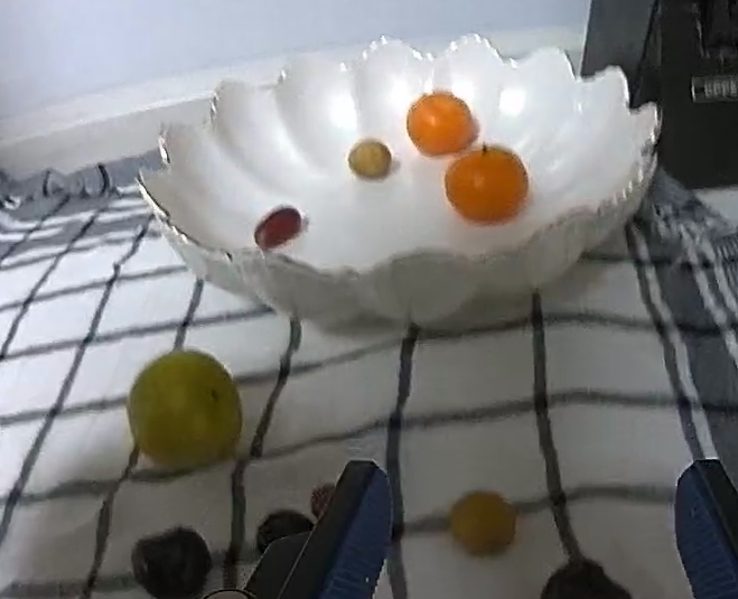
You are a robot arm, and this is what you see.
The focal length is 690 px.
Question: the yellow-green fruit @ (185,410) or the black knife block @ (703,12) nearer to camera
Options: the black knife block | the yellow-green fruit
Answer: the yellow-green fruit

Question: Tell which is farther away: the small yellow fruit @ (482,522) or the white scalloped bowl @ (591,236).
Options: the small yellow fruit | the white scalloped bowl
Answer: the white scalloped bowl

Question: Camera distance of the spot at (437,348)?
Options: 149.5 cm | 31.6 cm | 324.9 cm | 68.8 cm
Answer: 31.6 cm

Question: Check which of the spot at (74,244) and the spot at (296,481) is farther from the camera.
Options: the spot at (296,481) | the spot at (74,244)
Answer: the spot at (74,244)

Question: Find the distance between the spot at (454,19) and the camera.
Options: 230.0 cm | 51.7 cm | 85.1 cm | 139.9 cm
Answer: 51.7 cm

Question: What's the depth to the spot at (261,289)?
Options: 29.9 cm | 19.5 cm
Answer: 29.9 cm

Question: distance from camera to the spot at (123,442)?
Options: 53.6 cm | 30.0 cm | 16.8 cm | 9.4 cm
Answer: 30.0 cm

